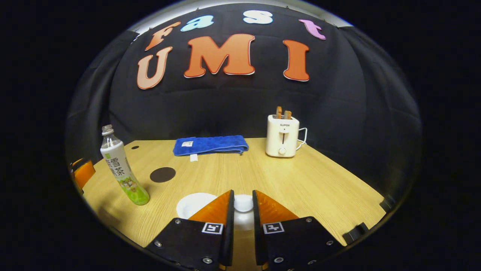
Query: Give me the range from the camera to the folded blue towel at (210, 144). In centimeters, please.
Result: About 56.6 cm.
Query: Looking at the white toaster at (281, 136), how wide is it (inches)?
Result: About 5.2 in.
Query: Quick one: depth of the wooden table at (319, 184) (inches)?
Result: About 11.0 in.
